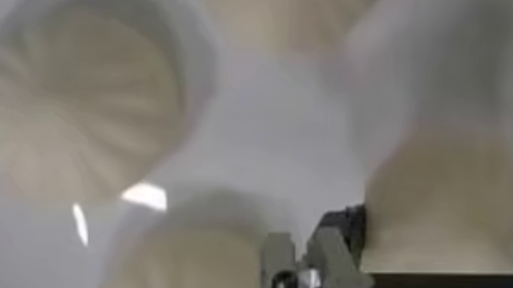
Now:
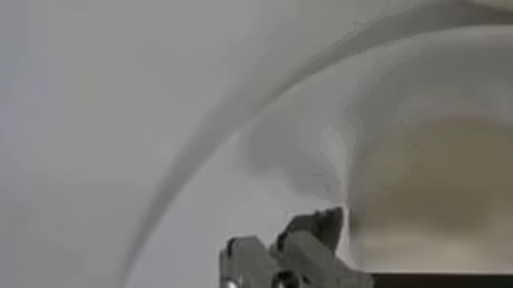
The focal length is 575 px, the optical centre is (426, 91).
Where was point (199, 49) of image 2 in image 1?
out of view
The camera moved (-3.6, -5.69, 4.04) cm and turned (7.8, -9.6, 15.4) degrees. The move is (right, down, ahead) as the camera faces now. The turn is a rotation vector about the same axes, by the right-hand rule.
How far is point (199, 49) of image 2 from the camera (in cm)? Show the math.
Same point in image 1: out of view, so can't triangulate
Estimated depth ≈ 25.8 cm
